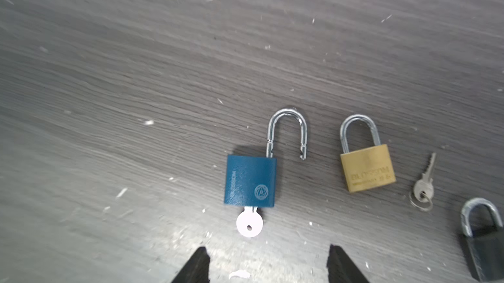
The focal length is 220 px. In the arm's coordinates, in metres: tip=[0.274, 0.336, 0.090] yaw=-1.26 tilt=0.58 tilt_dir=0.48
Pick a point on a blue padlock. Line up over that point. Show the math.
Blue padlock: at (251, 184)
Where the gripper would land: (278, 213)
Gap right in the image ≈ -0.018 m
Gap up in the image ≈ 0.023 m
Image right, in the arm's axes = (cos(yaw), sin(yaw)) = (cos(-1.26), sin(-1.26)) = (0.306, -0.952)
Image up, in the arm's axes = (-sin(yaw), cos(yaw)) = (0.952, 0.306)
Move = gap right * image right + gap up * image up = -0.018 * (0.306, -0.952) + 0.023 * (0.952, 0.306) = (0.016, 0.024) m
Goal = tip + move = (0.274, 0.336) + (0.016, 0.024) = (0.290, 0.360) m
Length of the move = sqrt(0.016^2 + 0.024^2) = 0.029 m
Lined up before the move (within 0.02 m)? 0.029 >= 0.02, so no
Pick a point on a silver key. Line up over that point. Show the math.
Silver key: at (249, 222)
Where the gripper would land: (278, 213)
Gap right in the image ≈ -0.021 m
Gap up in the image ≈ -0.005 m
Image right, in the arm's axes = (cos(yaw), sin(yaw)) = (cos(-1.26), sin(-1.26)) = (0.306, -0.952)
Image up, in the arm's axes = (-sin(yaw), cos(yaw)) = (0.952, 0.306)
Move = gap right * image right + gap up * image up = -0.021 * (0.306, -0.952) + (-0.005) * (0.952, 0.306) = (-0.011, 0.018) m
Goal = tip + move = (0.274, 0.336) + (-0.011, 0.018) = (0.263, 0.354) m
Length of the move = sqrt((-0.011)^2 + 0.018^2) = 0.021 m
Lined up before the move (within 0.02 m)? 0.021 >= 0.02, so no
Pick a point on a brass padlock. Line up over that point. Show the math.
Brass padlock: at (367, 168)
Where the gripper would land: (278, 213)
Gap right in the image ≈ 0.066 m
Gap up in the image ≈ 0.032 m
Image right, in the arm's axes = (cos(yaw), sin(yaw)) = (cos(-1.26), sin(-1.26)) = (0.306, -0.952)
Image up, in the arm's axes = (-sin(yaw), cos(yaw)) = (0.952, 0.306)
Move = gap right * image right + gap up * image up = 0.066 * (0.306, -0.952) + 0.032 * (0.952, 0.306) = (0.051, -0.053) m
Goal = tip + move = (0.274, 0.336) + (0.051, -0.053) = (0.325, 0.283) m
Length of the move = sqrt(0.051^2 + (-0.053)^2) = 0.074 m
Lined up before the move (within 0.02 m)? 0.074 >= 0.02, so no
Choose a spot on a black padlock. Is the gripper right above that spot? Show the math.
Black padlock: at (490, 253)
Where the gripper would land: (278, 213)
Gap right in the image ≈ 0.146 m
Gap up in the image ≈ -0.022 m
Image right, in the arm's axes = (cos(yaw), sin(yaw)) = (cos(-1.26), sin(-1.26)) = (0.306, -0.952)
Image up, in the arm's axes = (-sin(yaw), cos(yaw)) = (0.952, 0.306)
Move = gap right * image right + gap up * image up = 0.146 * (0.306, -0.952) + (-0.022) * (0.952, 0.306) = (0.024, -0.146) m
Goal = tip + move = (0.274, 0.336) + (0.024, -0.146) = (0.298, 0.190) m
Length of the move = sqrt(0.024^2 + (-0.146)^2) = 0.148 m
Lined up (within 0.02 m)? 0.148 >= 0.02, so no
